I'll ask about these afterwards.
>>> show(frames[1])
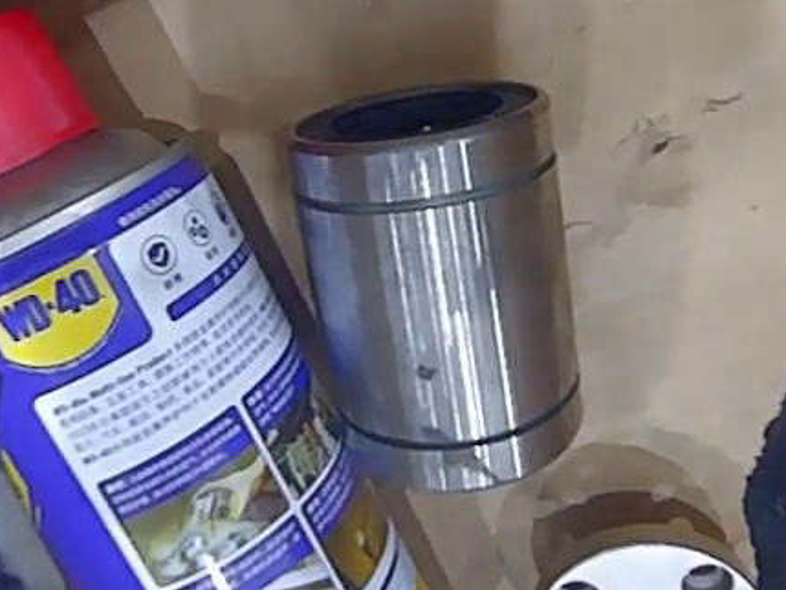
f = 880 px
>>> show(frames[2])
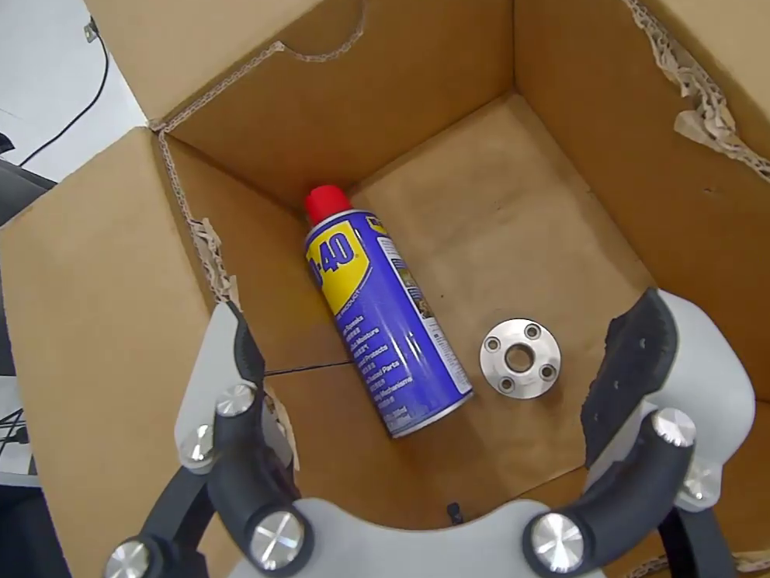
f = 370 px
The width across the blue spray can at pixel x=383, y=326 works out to 0.062 meters.
